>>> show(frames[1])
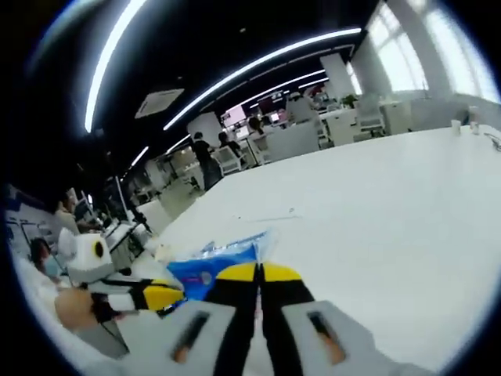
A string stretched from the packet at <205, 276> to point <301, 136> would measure 1274 mm.
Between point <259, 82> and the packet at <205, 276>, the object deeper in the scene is point <259, 82>.
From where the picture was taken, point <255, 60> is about 3026 mm away.
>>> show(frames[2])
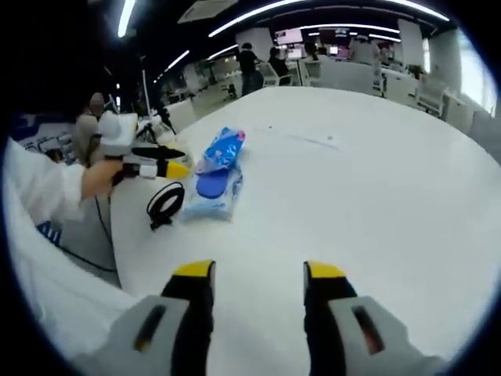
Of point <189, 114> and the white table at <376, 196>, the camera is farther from point <189, 114>.
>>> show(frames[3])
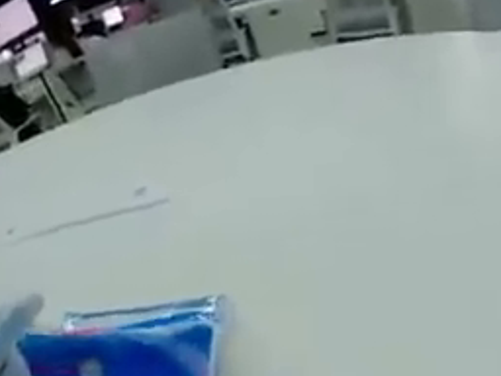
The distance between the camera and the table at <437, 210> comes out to 302 mm.
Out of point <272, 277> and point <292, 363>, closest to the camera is point <292, 363>.
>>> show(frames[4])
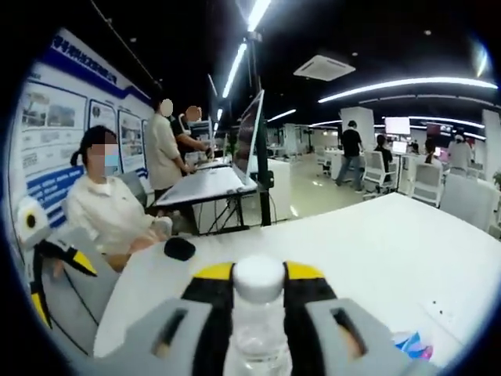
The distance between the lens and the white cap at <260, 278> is 88 mm.
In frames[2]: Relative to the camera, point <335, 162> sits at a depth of 316 mm.
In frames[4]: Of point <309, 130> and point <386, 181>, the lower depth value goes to point <386, 181>.
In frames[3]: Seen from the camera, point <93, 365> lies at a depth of 217 mm.
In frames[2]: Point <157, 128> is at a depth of 378 mm.
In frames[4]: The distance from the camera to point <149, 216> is 767 mm.
